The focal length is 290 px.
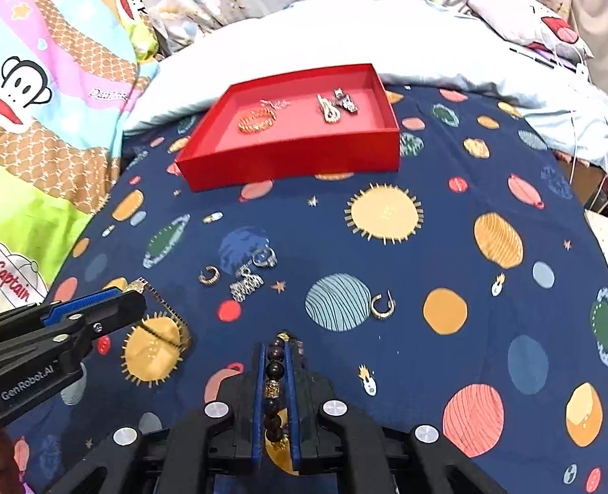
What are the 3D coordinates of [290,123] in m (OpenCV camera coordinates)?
(-0.016, -0.177, 0.396)

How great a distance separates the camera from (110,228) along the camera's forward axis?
0.34m

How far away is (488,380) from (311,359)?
0.13m

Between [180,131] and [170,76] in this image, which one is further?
[170,76]

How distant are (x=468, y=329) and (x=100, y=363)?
1.032 feet

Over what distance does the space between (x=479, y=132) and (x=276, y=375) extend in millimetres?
383

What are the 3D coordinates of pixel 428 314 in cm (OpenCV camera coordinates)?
(9.0, 4.6, 19.4)

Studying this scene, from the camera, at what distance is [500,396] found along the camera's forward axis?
0.15 metres

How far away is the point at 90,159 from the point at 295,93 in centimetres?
41.7

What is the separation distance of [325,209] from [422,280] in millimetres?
112

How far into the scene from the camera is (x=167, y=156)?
0.43 metres

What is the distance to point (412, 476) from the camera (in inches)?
1.98

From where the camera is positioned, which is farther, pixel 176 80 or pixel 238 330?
pixel 176 80

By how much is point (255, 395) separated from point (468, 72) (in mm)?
555

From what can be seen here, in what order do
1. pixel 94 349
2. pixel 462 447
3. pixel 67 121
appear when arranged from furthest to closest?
pixel 67 121 > pixel 94 349 > pixel 462 447

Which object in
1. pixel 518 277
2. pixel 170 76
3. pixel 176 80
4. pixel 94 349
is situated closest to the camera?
pixel 518 277

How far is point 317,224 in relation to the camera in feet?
0.87

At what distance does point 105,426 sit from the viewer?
17.3 cm

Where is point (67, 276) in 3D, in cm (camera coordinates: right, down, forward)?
(-31.9, 3.0, 30.5)

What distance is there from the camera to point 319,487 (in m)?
0.14

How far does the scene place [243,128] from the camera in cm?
40.3

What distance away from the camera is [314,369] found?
0.19 metres

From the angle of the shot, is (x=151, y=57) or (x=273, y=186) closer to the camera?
(x=273, y=186)
